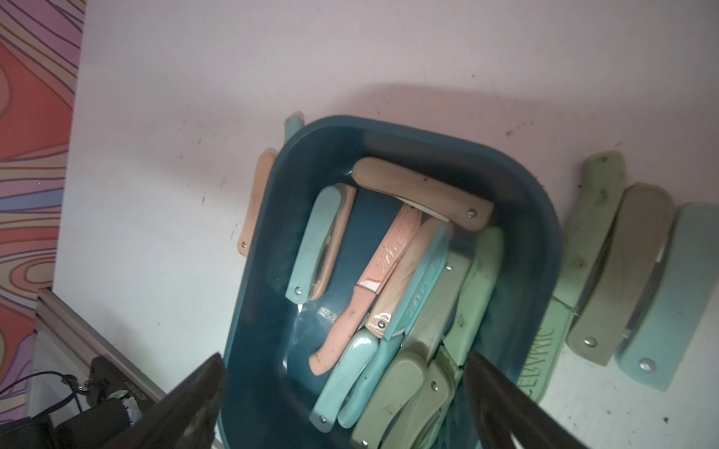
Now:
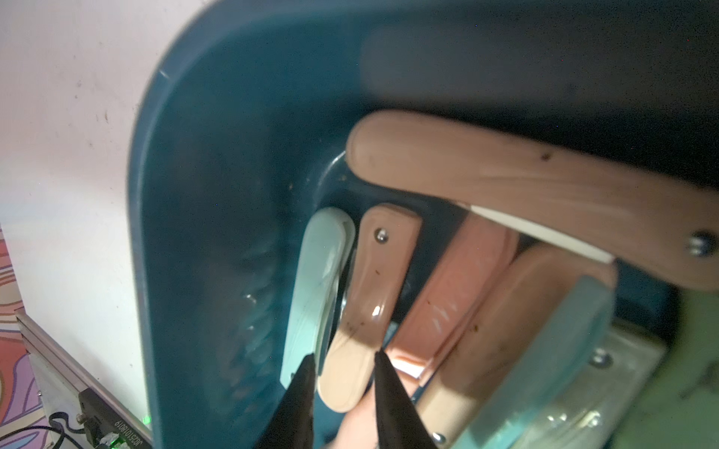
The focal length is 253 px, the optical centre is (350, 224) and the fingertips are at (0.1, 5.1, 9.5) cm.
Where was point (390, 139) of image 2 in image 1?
[371, 168]
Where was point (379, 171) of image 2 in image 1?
[365, 180]
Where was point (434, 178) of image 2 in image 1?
[387, 184]
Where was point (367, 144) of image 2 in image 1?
[361, 169]
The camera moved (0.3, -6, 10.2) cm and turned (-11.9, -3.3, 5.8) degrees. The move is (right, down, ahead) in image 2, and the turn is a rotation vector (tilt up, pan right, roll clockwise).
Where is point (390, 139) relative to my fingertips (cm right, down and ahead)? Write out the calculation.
Same point in image 1: (371, 168)
Lens distortion: small, but non-square pixels can throw off triangulation
Estimated depth ≈ 7.7 cm
Right of the camera ≈ 1.2 cm
Down from the camera ≈ -2.4 cm
Offset = (right, down, depth) − fingertips = (1.2, -2.4, 7.7) − (0.1, 5.1, 9.5) = (1.1, -7.5, -1.8) cm
Between the fingers? no
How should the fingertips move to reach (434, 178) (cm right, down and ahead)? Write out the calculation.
Same point in image 1: (387, 184)
Lens distortion: small, but non-square pixels can throw off triangulation
Estimated depth ≈ 7.7 cm
Right of the camera = (x − centre x) × depth / focal length = (434 − 350) × 7.7 / 253 = 2.6 cm
Down from the camera = (y − centre y) × depth / focal length = (178 − 224) × 7.7 / 253 = -1.4 cm
Offset = (right, down, depth) − fingertips = (2.6, -1.4, 7.7) − (0.1, 5.1, 9.5) = (2.5, -6.5, -1.8) cm
Between the fingers? no
